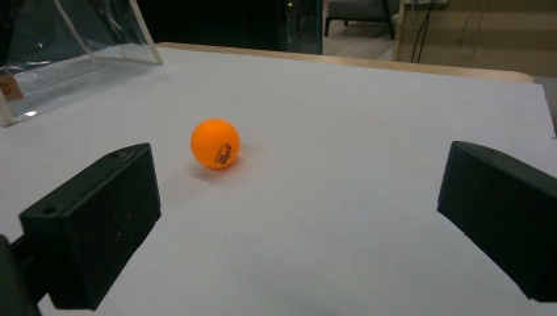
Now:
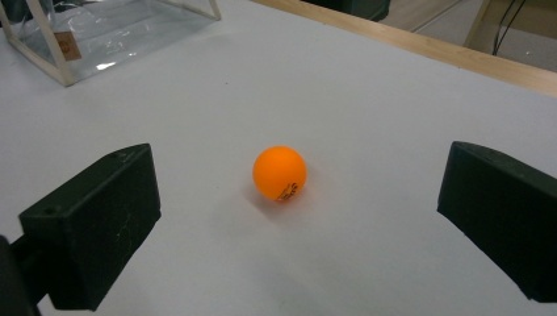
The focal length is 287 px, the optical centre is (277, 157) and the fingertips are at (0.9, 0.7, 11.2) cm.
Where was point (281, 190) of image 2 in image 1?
[216, 151]
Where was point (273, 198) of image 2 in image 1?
[211, 163]
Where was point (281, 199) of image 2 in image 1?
[219, 163]
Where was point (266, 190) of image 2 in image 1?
[202, 157]
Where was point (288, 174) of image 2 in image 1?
[221, 137]
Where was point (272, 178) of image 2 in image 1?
[207, 142]
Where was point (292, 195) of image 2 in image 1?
[228, 158]
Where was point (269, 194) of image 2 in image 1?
[207, 159]
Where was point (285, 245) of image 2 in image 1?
[227, 199]
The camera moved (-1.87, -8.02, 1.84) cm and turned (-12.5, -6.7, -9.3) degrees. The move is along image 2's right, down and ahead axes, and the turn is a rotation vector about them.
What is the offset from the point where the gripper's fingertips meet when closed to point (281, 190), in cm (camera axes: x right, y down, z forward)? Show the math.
In image 1: (216, 151)
Lens distortion: small
Without the rotation = (216, 151) rotated by (12.5, 6.7, 9.3) degrees = (256, 81)
Shift in y = 81 - 190 = -109 px
Pixels from centre = 81 - 157 = -76 px
Depth = (focal length * move down - pixels from centre * move ahead) / shift = (287 * (-8.02) - (-76) * 1.84) / (-109) = (-2301.74 - (-139.84)) / (-109) = -2161.9 / (-109) = 19.8 cm
Right of the camera = (x - centre x) * depth / focal length = (281 - 277) * 19.8 / 287 = 0.3 cm
Down from the camera = (y - centre y) * depth / focal length = (190 - 157) * 19.8 / 287 = 2.3 cm
Offset = (right, down, depth) - fingertips = (0.3, 2.3, 19.8) - (0.9, 0.7, 11.2) = (-0.6, 1.6, 8.6) cm
Would closing now pinch that exact spot? no
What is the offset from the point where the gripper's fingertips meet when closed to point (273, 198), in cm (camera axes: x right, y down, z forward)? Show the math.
In image 1: (211, 163)
Lens distortion: small
Without the rotation = (211, 163) rotated by (12.5, 6.7, 9.3) degrees = (249, 92)
Shift in y = 92 - 198 = -106 px
Pixels from centre = 92 - 157 = -65 px
Depth = (focal length * move down - pixels from centre * move ahead) / shift = (287 * (-8.02) - (-65) * 1.84) / (-106) = (-2301.74 - (-119.6)) / (-106) = -2182.14 / (-106) = 20.6 cm
Right of the camera = (x - centre x) * depth / focal length = (273 - 277) * 20.6 / 287 = -0.3 cm
Down from the camera = (y - centre y) * depth / focal length = (198 - 157) * 20.6 / 287 = 2.9 cm
Offset = (right, down, depth) - fingertips = (-0.3, 2.9, 20.6) - (0.9, 0.7, 11.2) = (-1.2, 2.2, 9.4) cm
Would closing now pinch that exact spot? no
